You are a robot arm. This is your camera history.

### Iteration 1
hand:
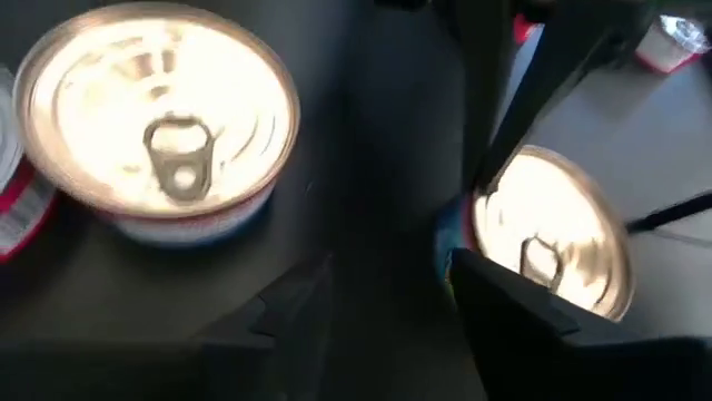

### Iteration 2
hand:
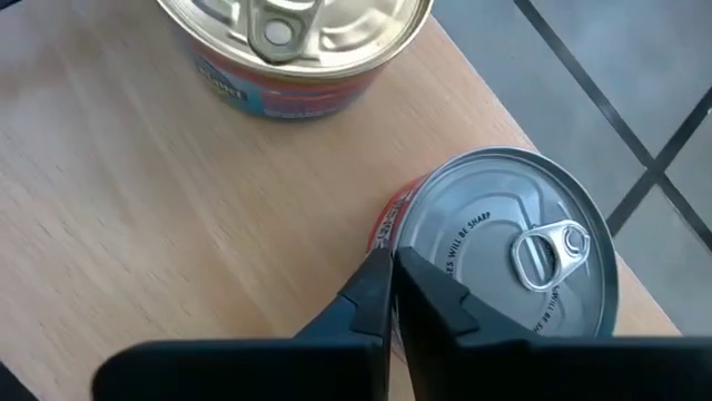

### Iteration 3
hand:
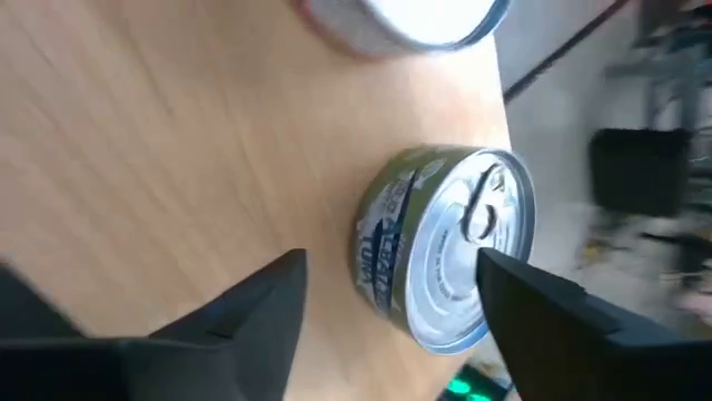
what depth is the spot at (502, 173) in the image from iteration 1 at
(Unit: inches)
approx. 6.0 in
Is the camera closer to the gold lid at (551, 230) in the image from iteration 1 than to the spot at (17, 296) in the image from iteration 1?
no
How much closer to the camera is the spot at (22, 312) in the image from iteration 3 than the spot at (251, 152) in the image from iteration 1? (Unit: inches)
1.6 in
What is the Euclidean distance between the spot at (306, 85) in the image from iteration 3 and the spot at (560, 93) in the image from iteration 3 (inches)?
approx. 103.6 in
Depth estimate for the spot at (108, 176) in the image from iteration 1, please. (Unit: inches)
approx. 4.4 in
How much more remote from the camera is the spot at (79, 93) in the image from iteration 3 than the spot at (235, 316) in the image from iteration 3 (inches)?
approx. 0.9 in
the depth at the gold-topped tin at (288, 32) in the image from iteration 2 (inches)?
approx. 3.9 in
